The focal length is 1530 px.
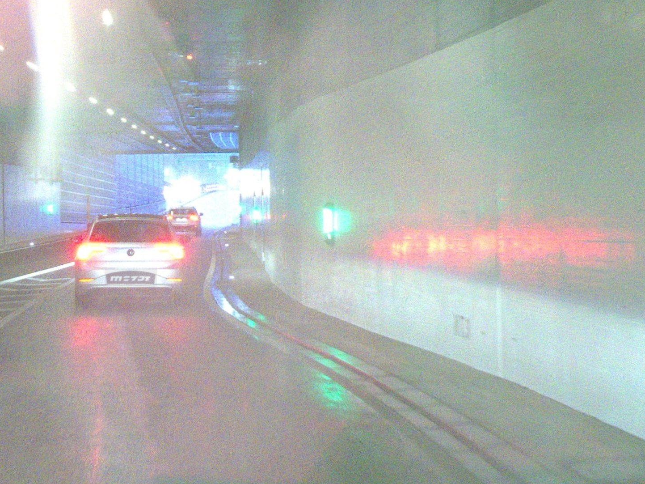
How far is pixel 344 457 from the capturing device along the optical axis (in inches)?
380

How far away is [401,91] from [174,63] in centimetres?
2105

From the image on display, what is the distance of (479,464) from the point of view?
949 centimetres

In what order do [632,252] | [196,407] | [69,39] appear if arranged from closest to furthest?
1. [632,252]
2. [196,407]
3. [69,39]

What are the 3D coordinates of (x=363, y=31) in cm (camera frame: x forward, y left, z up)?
(1896, -51, 259)

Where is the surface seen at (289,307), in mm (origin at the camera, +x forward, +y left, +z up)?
(23638, 514, -999)

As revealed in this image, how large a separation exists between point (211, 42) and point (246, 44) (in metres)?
1.02

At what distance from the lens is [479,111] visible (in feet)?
45.5

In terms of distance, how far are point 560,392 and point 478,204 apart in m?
2.95

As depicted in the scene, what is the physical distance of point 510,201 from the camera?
519 inches

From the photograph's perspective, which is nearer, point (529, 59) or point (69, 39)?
point (529, 59)

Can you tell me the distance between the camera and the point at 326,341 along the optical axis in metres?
17.5

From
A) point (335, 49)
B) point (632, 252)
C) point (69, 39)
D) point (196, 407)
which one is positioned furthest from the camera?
point (69, 39)

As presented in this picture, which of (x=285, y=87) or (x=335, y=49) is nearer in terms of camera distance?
(x=335, y=49)

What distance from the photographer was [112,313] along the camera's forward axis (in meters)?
21.9

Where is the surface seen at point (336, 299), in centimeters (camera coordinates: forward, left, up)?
(2147, -19, -79)

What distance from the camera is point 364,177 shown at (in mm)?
19209

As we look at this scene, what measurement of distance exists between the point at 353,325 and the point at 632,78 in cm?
1015

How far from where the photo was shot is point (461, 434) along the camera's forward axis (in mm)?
10615

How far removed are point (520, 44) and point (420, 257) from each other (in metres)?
4.40

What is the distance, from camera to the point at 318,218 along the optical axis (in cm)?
2289

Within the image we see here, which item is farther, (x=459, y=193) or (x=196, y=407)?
(x=459, y=193)

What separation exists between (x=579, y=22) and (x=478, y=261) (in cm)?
362
